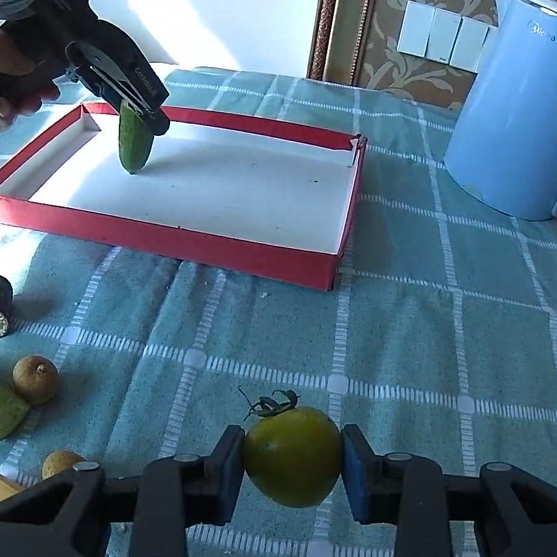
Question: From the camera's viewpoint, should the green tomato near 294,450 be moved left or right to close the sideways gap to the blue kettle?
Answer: right

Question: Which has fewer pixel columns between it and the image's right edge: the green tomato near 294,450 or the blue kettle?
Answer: the blue kettle

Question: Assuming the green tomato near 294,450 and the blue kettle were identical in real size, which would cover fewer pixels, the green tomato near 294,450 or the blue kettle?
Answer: the blue kettle

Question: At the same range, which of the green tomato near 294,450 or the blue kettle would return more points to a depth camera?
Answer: the blue kettle

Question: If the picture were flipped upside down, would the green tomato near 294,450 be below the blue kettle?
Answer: no

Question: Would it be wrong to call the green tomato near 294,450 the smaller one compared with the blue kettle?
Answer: no

